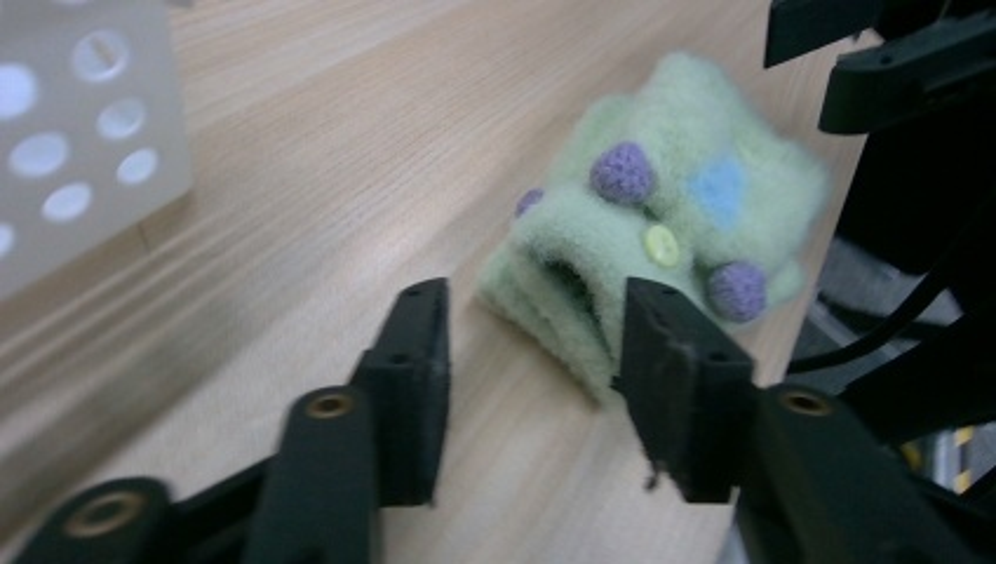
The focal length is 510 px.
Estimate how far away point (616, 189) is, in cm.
13.5
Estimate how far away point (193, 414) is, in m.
0.11
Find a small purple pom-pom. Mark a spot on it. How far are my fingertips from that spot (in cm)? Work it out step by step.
Where the fingertips would meet: pixel (541, 316), depth ≈ 11.4 cm
Small purple pom-pom: pixel (621, 170), depth ≈ 13.4 cm
Forward = object depth - fingertip depth = 13.4 - 11.4 = 2.0 cm
Right of the fingertips ≈ 2.3 cm
Down from the fingertips ≈ -3.7 cm
Straight-line distance = sqrt(forward^2 + right^2 + down^2) = sqrt(2.0^2 + 2.3^2 + (-3.7)^2) = 4.8 cm
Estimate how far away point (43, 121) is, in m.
0.09
